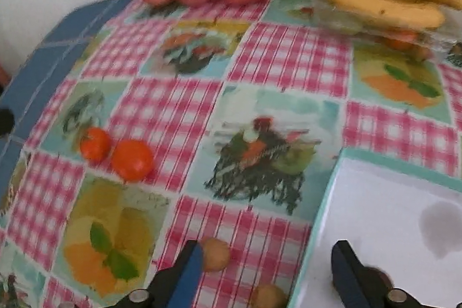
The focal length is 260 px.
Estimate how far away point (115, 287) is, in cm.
18.2
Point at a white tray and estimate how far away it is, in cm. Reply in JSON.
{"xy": [450, 242], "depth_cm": 17.4}
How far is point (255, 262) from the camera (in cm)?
18.7
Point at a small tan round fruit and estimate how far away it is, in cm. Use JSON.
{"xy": [215, 249], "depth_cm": 17.2}
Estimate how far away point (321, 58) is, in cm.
25.7
